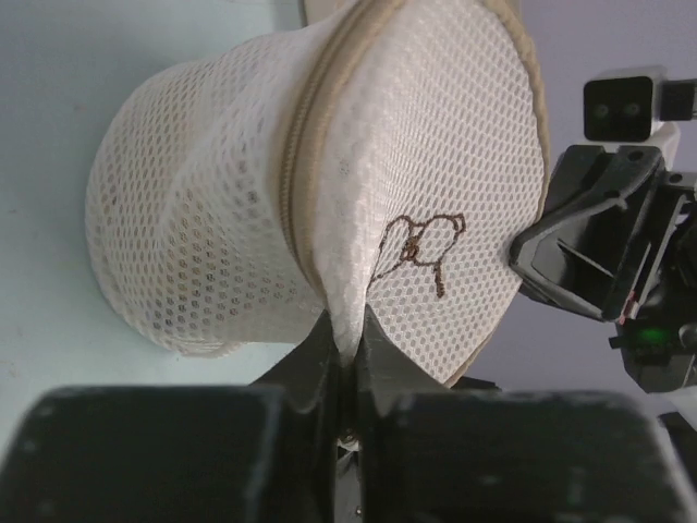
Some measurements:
[INFO] depth at pixel <66, 82>: 17cm
[INFO] point-to-point distance pixel <5, 256>–pixel <620, 117>: 35cm
[INFO] pixel <298, 301> depth (from camera): 14cm
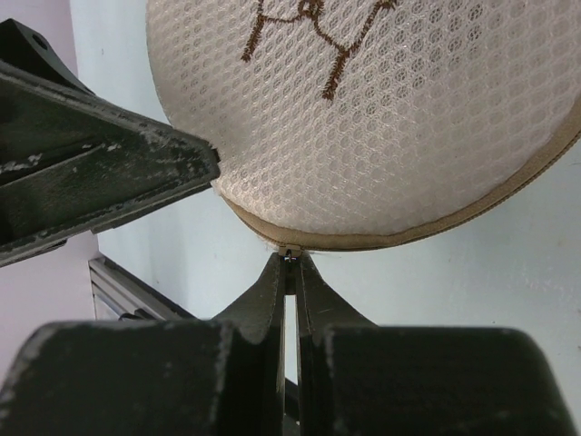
[INFO] depth at pixel <233, 262>: 37cm
[INFO] point-to-point distance pixel <379, 224>–pixel <507, 269>: 12cm
[INFO] pixel <379, 224> depth (from camera): 13cm
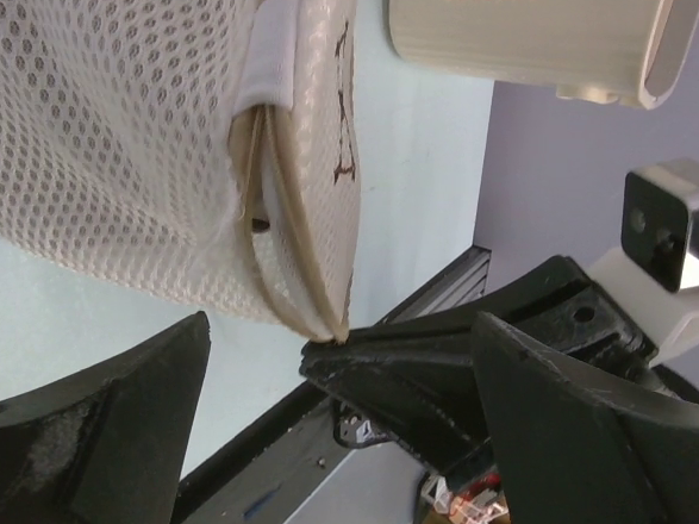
[INFO] depth at pixel <519, 513>: 11cm
[INFO] point-to-point distance pixel <425, 82>–pixel <434, 279>: 27cm
[INFO] pixel <201, 114> depth (from camera): 10cm
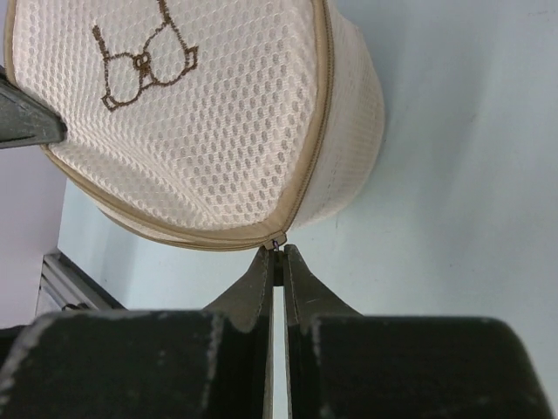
[INFO] depth at pixel <65, 67>: 18cm
[INFO] point-to-point distance pixel <252, 243>–pixel <65, 67>: 14cm
[INFO] pixel <252, 243> depth (from camera): 15cm
